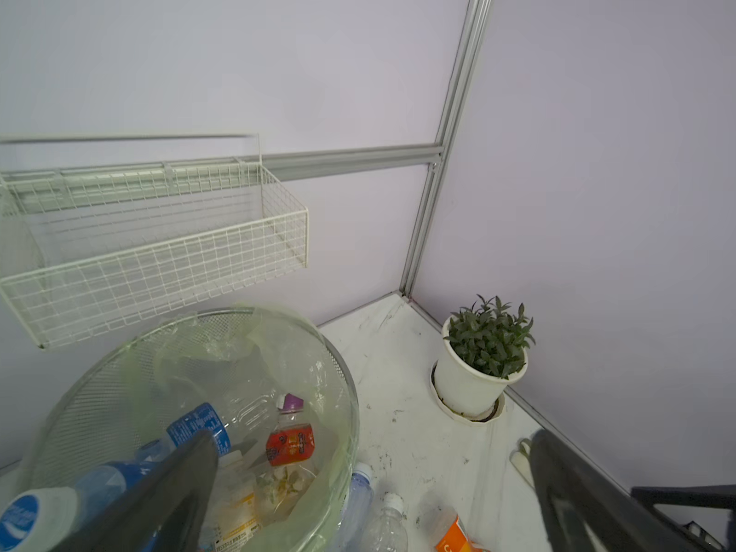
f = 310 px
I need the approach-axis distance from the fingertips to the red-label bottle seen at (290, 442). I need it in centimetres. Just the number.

18.2

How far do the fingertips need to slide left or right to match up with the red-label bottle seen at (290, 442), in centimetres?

9.7 left

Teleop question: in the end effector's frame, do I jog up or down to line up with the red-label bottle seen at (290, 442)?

down

